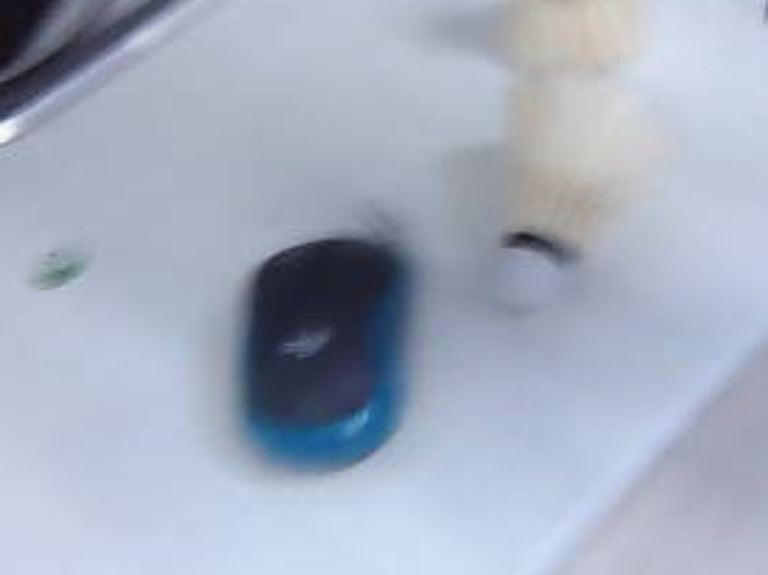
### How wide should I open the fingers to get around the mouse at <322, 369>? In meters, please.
0.053 m.

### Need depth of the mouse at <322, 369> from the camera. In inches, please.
16.5 in.

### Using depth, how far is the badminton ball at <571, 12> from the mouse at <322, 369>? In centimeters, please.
18.9 cm.

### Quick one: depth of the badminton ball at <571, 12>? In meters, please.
0.514 m.

